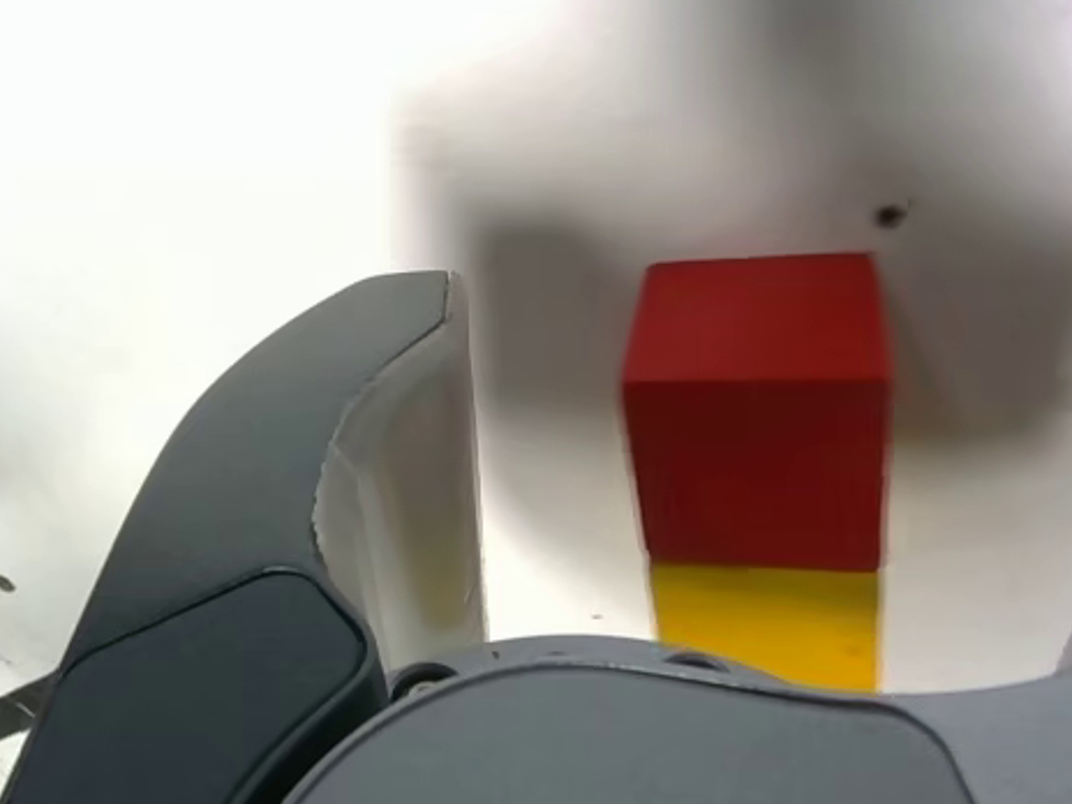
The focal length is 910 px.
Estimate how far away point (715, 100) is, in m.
0.155
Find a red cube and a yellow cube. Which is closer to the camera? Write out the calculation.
Red cube: pixel (758, 407), depth ≈ 14.1 cm
Yellow cube: pixel (765, 624), depth ≈ 16.4 cm
Compare the depths: 14.1 < 16.4
Closer: red cube
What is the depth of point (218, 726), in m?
0.064
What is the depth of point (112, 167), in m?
0.202
